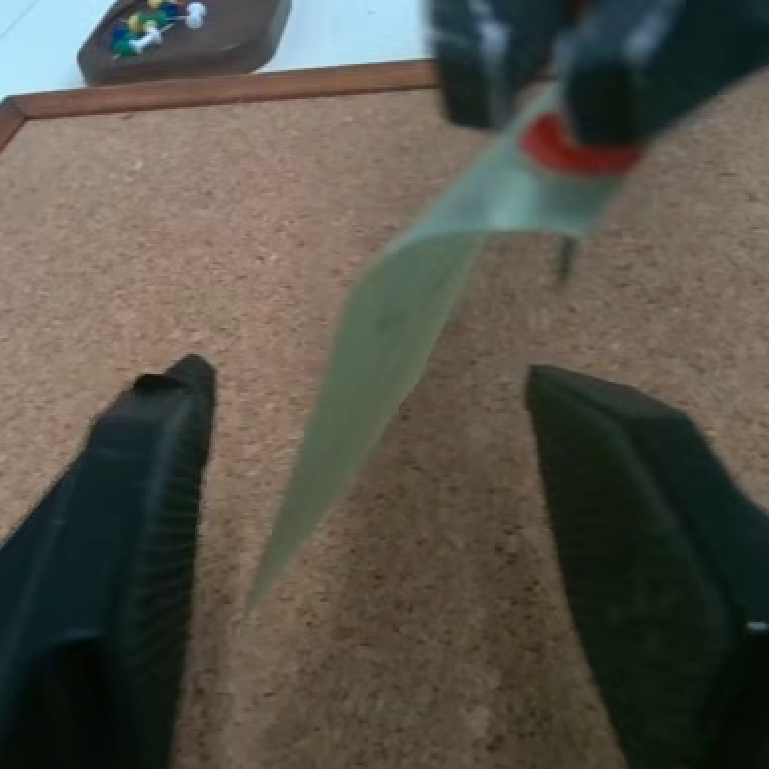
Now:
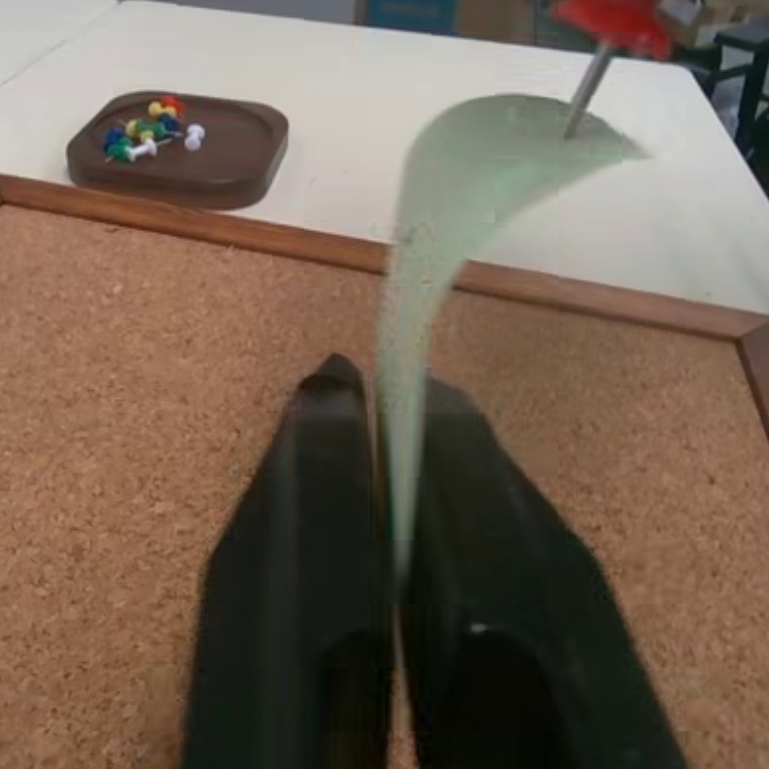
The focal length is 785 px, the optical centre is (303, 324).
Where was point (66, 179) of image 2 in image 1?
[81, 84]
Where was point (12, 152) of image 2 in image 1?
[33, 77]
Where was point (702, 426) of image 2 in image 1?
[740, 150]
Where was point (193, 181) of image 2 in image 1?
[201, 54]
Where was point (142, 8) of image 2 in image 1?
out of view
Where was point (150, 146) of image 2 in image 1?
[153, 34]
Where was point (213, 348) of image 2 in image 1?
[232, 194]
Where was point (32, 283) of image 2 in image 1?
[60, 179]
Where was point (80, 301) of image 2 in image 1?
[105, 183]
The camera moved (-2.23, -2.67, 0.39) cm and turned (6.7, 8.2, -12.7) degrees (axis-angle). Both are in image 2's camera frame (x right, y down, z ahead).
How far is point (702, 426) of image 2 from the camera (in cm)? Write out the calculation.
Match in image 1: (740, 150)
Lens distortion: small
Without the rotation = (740, 150) rotated by (-6.7, -8.2, 12.7) degrees = (615, 332)
Shift in y = 332 − 426 = -94 px
Pixels from centre = 332 − 324 = 8 px
Depth = (focal length × move down − pixels from centre × move ahead) / shift = (785 × (-2.67) − 8 × 0.39) / (-94) = (-2095.95 − 3.12) / (-94) = -2099.07 / (-94) = 22.3 cm
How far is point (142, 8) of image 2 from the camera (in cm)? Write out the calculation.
Match in image 1: out of view, so can't triangulate
Depth by eye ≈ 55.5 cm
